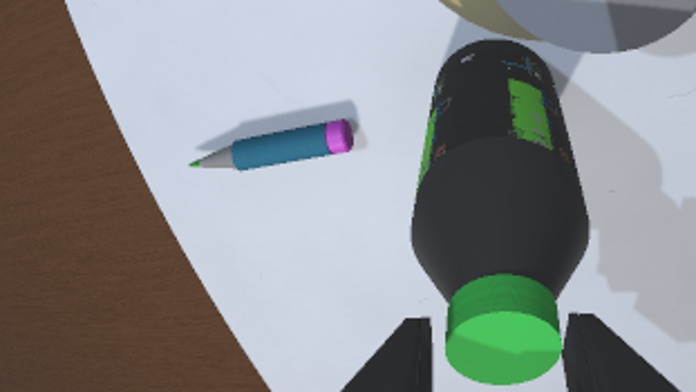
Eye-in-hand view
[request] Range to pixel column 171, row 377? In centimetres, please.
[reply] 194.6
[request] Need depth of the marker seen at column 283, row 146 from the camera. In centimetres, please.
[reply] 27.8
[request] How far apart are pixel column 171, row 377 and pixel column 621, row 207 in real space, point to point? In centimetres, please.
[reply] 195.4
